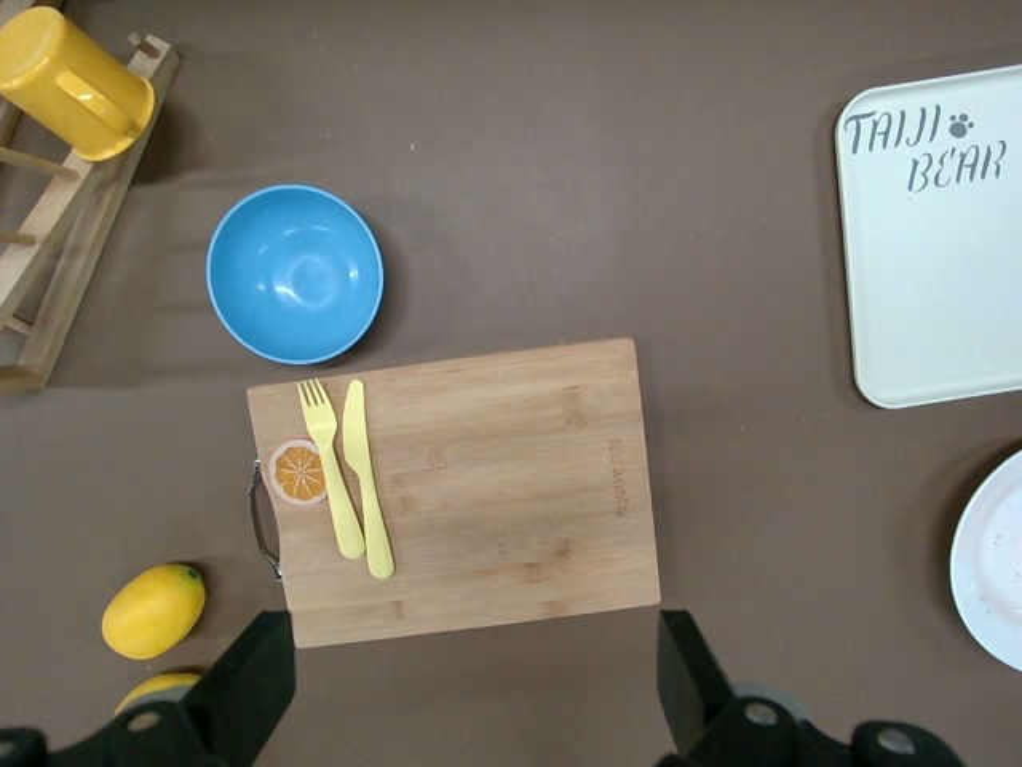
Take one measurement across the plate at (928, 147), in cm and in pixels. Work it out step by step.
True span ≈ 26.6 cm
Opposite edges: (928, 80), (928, 401)
Span in the image = 401 - 80 = 321 px
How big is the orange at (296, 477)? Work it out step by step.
True span ≈ 5.6 cm
Opposite edges: (287, 441), (303, 504)
Span in the image = √((303 - 287)² + (504 - 441)²) = 65 px
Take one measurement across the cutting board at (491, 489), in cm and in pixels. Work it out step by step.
True span ≈ 32.2 cm
Opposite edges: (276, 518), (647, 469)
Span in the image = √((647 - 276)² + (518 - 469)²) = 374 px
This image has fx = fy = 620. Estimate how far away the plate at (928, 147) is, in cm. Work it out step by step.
Distance = focal length × true span / span in the image = 620 × 26.6 / 321 = 51.4 cm
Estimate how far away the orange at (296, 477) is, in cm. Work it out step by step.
Distance = focal length × true span / span in the image = 620 × 5.6 / 65 = 53.4 cm
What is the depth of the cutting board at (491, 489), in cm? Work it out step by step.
Distance = focal length × true span / span in the image = 620 × 32.2 / 374 = 53.4 cm
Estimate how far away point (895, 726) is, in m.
0.097
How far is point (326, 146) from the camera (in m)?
0.509
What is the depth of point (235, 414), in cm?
53.6
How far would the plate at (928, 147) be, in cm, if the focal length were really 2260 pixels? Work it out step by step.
Distance = focal length × true span / span in the image = 2260 × 26.6 / 321 = 187.3 cm
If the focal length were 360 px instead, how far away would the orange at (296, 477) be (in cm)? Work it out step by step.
Distance = focal length × true span / span in the image = 360 × 5.6 / 65 = 31.0 cm
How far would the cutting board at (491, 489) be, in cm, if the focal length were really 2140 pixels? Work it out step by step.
Distance = focal length × true span / span in the image = 2140 × 32.2 / 374 = 184.2 cm
